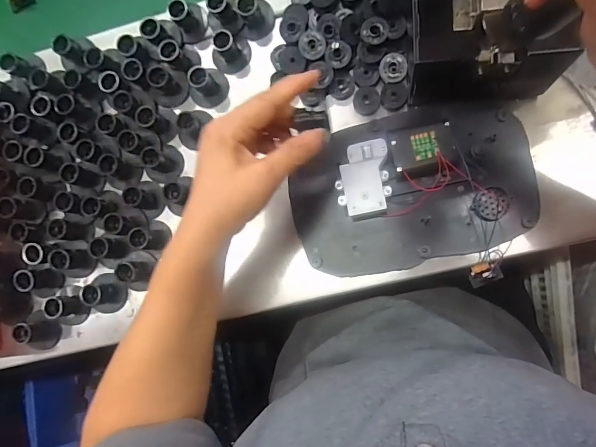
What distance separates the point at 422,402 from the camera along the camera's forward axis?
24.6 cm

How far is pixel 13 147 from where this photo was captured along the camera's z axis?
0.439m

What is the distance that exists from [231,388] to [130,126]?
1.533 ft

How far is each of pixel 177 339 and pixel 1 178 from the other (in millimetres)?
289

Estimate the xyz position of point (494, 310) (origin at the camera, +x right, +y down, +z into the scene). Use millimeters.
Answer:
(246, 108, 422)

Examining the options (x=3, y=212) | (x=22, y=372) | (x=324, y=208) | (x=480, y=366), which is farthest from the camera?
(x=22, y=372)

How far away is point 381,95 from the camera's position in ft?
1.217

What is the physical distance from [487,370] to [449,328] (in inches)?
4.56

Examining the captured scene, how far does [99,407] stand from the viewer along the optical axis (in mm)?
308

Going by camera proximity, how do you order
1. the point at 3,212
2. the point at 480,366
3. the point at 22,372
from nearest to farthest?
the point at 480,366 → the point at 3,212 → the point at 22,372

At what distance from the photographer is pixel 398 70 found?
36.3 centimetres

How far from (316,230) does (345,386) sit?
0.154 meters

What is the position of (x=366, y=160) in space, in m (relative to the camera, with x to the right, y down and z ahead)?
(0.066, -0.057, 0.340)

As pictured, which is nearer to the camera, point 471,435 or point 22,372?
point 471,435

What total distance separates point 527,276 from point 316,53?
452 mm

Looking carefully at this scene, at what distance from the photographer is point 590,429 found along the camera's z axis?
18.5 cm

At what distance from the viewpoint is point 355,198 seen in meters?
0.337

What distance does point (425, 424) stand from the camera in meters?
0.236

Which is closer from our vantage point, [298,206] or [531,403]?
[531,403]

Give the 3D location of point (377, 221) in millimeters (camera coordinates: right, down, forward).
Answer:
(80, -2, 354)

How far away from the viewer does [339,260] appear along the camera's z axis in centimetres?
35.8

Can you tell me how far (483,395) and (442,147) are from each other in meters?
0.214
